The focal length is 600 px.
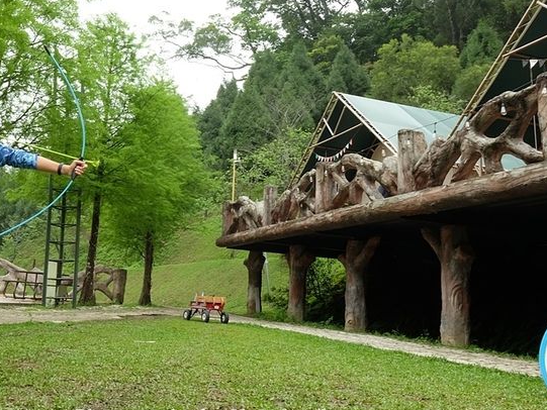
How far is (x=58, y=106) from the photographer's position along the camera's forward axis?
11.9 m

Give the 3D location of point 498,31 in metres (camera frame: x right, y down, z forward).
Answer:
(13.79, -10.77, 38.30)

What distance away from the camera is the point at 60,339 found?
20.2 ft

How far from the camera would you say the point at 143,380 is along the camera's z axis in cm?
393

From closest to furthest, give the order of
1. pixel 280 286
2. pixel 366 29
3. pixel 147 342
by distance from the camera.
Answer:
1. pixel 147 342
2. pixel 280 286
3. pixel 366 29

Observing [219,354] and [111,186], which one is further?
[111,186]

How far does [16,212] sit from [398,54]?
110 feet

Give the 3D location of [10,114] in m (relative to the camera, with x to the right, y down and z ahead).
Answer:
(-5.42, -1.86, 11.77)

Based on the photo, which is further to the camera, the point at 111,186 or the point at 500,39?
the point at 500,39

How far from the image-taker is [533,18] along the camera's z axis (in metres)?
11.5

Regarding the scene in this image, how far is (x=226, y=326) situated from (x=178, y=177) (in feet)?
23.3

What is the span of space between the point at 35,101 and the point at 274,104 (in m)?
21.3

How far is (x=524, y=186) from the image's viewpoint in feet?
22.1

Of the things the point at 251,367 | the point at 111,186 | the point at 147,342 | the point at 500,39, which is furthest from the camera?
the point at 500,39

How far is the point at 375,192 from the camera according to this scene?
375 inches

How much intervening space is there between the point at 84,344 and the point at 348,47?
1481 inches

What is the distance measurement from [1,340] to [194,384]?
283cm

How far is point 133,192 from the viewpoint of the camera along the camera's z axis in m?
15.1

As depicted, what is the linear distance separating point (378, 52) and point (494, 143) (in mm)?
32629

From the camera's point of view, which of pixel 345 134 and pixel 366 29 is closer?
pixel 345 134

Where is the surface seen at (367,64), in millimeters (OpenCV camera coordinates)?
(6574, -10042, 43059)

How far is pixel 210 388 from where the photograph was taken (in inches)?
150

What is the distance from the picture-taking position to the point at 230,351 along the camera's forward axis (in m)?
5.99
